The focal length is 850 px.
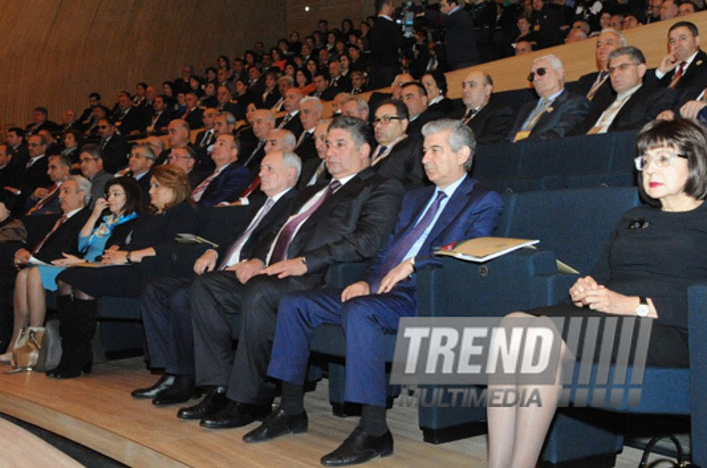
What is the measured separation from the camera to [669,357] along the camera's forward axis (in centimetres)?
175

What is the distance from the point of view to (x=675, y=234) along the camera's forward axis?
1926mm

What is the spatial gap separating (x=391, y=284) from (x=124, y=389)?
1403 millimetres

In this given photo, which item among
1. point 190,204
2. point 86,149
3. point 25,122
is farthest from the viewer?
point 25,122

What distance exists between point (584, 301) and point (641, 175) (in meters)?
0.38

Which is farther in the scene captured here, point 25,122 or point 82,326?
point 25,122

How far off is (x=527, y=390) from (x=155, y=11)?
37.5ft

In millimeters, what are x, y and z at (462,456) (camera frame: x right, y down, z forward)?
(282, 578, 2231)

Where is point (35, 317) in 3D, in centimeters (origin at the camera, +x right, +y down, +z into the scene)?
(-143, 37, 381)

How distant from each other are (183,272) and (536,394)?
2.02 meters

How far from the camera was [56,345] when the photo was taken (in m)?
3.75

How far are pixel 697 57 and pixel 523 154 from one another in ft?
3.63

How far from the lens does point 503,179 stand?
366 centimetres

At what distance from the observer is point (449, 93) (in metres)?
6.58

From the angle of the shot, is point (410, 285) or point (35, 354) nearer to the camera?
point (410, 285)

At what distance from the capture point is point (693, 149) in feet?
6.34

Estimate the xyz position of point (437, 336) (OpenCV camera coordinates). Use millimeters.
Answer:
(219, 268, 2252)

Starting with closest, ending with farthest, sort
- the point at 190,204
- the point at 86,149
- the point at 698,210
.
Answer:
the point at 698,210 < the point at 190,204 < the point at 86,149

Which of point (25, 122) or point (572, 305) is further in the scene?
point (25, 122)

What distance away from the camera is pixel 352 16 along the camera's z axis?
12.9 metres

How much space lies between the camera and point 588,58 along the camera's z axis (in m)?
5.78

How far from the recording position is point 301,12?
1351 centimetres

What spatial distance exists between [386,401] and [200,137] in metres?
5.21
